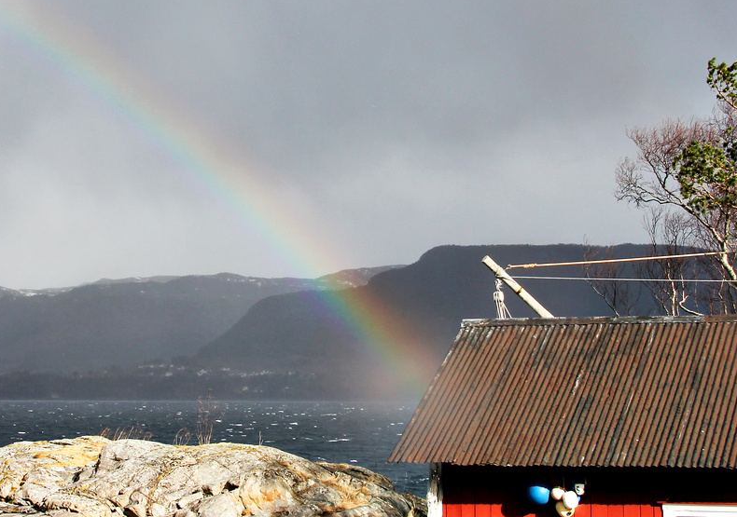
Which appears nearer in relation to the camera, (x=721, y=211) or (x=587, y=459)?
(x=587, y=459)

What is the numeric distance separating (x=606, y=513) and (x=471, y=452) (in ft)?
8.09

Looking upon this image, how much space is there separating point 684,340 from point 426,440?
17.9 ft

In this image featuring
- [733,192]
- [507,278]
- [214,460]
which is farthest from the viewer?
[214,460]

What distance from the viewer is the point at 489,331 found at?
21950 mm

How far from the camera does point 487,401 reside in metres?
20.0

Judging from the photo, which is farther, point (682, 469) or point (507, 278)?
point (507, 278)

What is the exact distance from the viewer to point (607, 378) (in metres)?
20.1

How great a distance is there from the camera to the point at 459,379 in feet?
68.1

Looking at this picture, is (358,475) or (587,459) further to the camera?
(358,475)

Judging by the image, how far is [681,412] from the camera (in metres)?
18.9

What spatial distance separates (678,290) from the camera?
5586 cm

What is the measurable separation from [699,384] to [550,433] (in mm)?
2871

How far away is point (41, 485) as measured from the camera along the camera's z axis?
38.2 metres

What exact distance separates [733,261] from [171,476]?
24.9 metres

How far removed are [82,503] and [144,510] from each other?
7.73 ft

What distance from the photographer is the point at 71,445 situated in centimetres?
4385

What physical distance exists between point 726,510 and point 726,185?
1567 centimetres

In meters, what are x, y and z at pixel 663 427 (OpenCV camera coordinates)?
(4.91, 2.81, 18.63)

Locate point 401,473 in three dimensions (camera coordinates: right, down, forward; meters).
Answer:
(2.17, 14.92, 75.34)

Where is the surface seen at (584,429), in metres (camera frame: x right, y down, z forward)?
(3.66, 2.92, 18.87)

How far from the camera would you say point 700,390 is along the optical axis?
1939 centimetres

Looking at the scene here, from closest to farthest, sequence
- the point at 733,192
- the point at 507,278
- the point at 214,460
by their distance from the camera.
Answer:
the point at 507,278
the point at 733,192
the point at 214,460
